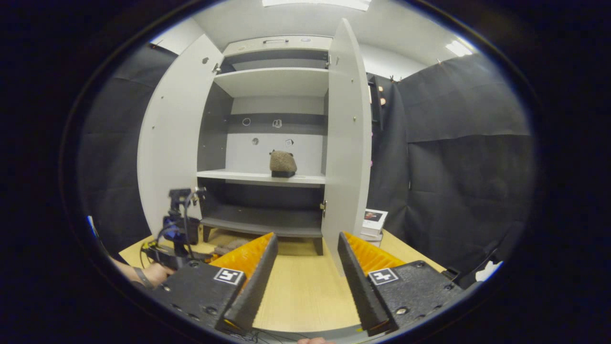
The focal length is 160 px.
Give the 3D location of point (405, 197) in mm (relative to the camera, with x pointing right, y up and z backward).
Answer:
(783, -192, -1010)

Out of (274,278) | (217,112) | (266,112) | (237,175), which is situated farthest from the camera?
(266,112)

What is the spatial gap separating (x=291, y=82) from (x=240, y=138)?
15.90 inches

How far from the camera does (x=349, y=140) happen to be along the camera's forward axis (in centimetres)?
27.3

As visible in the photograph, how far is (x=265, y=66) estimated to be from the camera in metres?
0.561

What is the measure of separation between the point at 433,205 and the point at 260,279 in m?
1.162

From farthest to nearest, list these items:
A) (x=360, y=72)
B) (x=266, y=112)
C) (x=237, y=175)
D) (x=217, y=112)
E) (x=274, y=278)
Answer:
(x=266, y=112) > (x=217, y=112) > (x=237, y=175) > (x=274, y=278) > (x=360, y=72)

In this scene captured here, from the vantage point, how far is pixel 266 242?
0.123m

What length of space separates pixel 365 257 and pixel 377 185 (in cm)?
106.6

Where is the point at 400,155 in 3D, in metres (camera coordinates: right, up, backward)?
(0.720, 0.168, -0.988)

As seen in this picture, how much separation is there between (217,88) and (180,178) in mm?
472

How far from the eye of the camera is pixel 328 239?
36.7 centimetres

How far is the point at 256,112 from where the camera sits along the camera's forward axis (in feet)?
2.298

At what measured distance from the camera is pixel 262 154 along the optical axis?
73.4 centimetres

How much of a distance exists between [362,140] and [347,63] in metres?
0.229

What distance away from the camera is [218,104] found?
1.781 ft

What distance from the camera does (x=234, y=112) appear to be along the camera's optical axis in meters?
0.687

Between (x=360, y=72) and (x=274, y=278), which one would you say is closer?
(x=360, y=72)

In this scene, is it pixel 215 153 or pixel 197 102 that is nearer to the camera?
pixel 197 102

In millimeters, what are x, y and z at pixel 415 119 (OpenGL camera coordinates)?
(829, 483, -854)

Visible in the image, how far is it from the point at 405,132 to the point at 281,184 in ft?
3.350

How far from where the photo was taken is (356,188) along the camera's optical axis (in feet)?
0.768

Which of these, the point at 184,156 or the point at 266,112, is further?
the point at 266,112
